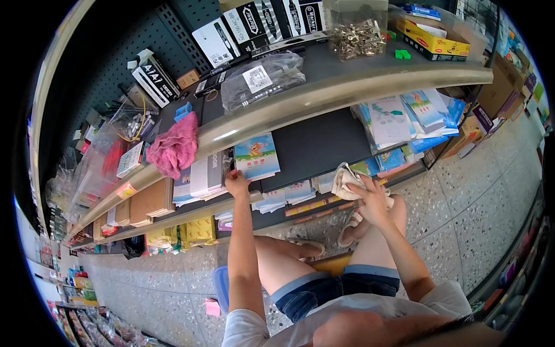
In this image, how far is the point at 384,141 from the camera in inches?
19.91

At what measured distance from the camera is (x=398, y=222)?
51.8 centimetres

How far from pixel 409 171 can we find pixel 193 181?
1.122 meters

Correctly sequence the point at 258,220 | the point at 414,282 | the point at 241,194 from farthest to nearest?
the point at 258,220 → the point at 241,194 → the point at 414,282

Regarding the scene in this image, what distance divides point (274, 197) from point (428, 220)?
1.053 meters

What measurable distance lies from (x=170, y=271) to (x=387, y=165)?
1.812 metres

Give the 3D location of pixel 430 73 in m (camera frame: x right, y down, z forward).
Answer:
(0.297, -0.210, 0.224)

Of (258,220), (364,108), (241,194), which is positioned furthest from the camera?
(258,220)

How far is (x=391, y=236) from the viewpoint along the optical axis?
1.171ft

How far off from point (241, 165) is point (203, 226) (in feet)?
2.150

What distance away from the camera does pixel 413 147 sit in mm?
496

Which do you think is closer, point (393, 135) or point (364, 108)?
point (393, 135)

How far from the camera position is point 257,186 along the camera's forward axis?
23.41 inches

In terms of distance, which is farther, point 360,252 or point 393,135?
point 360,252

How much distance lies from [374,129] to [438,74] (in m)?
0.312

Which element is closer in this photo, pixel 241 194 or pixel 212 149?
pixel 212 149

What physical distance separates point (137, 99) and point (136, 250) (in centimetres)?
134.9

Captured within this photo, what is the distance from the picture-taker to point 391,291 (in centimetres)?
42.6

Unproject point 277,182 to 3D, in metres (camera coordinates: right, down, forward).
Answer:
(-0.028, 0.019, 0.579)

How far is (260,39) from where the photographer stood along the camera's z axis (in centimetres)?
33.8

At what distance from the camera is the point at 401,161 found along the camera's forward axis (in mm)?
876

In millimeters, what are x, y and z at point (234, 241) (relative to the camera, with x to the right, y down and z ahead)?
(-127, 163, 408)

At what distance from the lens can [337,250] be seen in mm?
985
